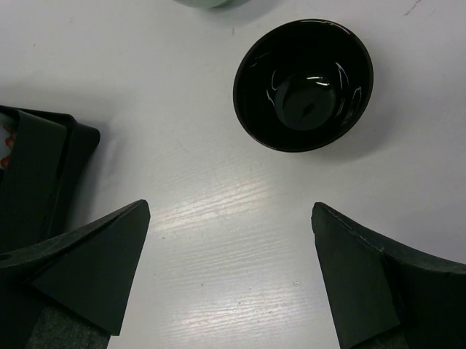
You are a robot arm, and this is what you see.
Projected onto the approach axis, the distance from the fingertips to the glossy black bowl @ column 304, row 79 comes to 16.2 cm.
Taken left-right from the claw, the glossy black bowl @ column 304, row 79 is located 6.6 cm right.
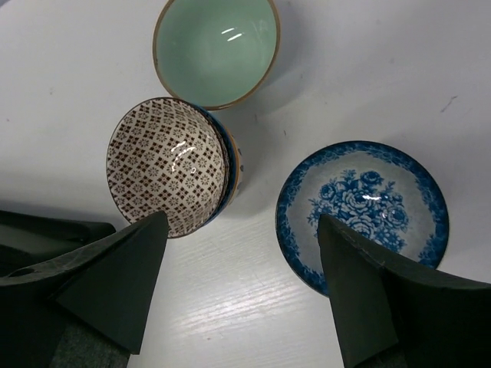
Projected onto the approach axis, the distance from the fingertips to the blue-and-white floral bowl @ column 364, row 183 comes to 8.2 cm.
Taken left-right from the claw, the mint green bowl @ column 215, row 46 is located 3.2 cm left.
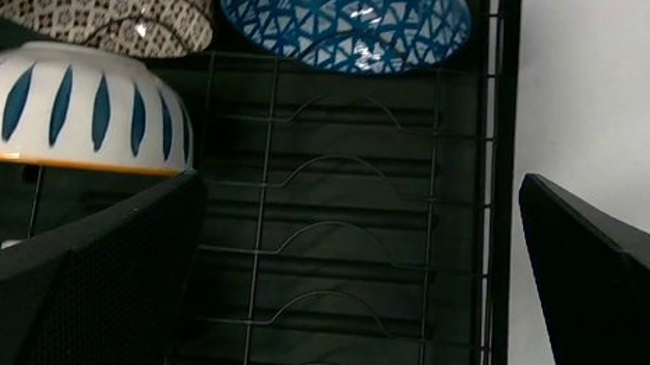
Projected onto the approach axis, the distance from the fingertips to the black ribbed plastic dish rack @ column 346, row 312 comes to 3.0 cm.
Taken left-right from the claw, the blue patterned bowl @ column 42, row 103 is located 12.8 cm left.
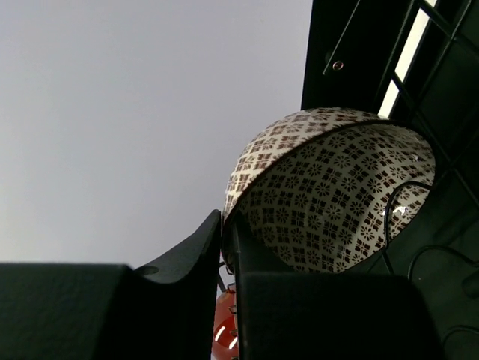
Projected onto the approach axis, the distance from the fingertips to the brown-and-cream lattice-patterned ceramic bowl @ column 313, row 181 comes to 4.0 cm.
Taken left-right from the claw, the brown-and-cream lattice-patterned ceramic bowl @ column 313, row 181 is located 5.4 cm right.
